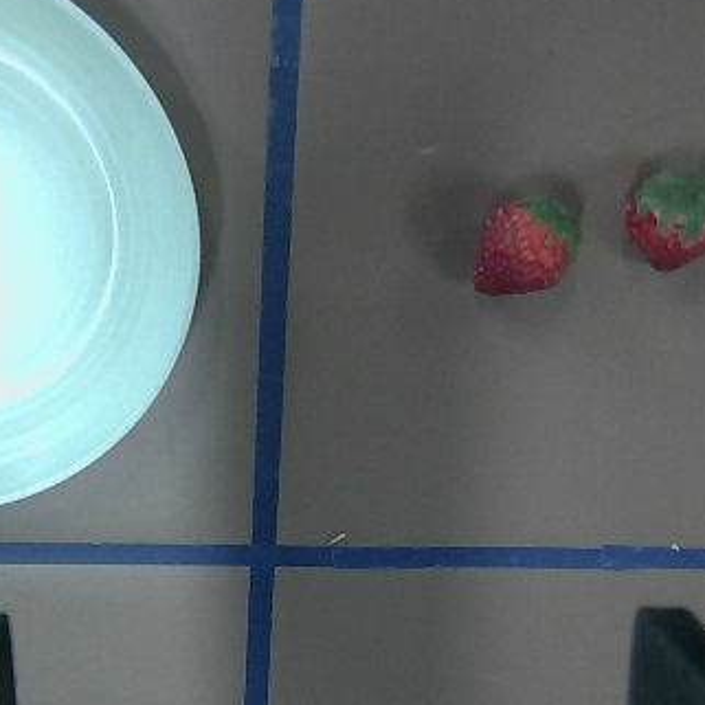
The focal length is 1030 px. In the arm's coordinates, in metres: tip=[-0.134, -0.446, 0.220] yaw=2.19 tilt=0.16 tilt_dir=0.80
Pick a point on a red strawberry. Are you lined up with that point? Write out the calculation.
Red strawberry: pixel (532, 233)
Going straight down, the gripper lands at: (273, 271)
Error right in the image ≈ 0.086 m
Error up in the image ≈ 0.017 m
Image right, in the arm's axes = (cos(yaw), sin(yaw)) = (cos(2.19), sin(2.19)) = (-0.580, 0.814)
Image up, in the arm's axes = (-sin(yaw), cos(yaw)) = (-0.814, -0.580)
Move = error right * image right + error up * image up = 0.086 * (-0.580, 0.814) + 0.017 * (-0.814, -0.580) = (-0.064, 0.060) m
Goal = tip + move = (-0.134, -0.446) + (-0.064, 0.060) = (-0.198, -0.386) m
Length of the move = sqrt((-0.064)^2 + 0.060^2) = 0.088 m
Lined up (within 0.02 m)? 0.088 >= 0.02, so no
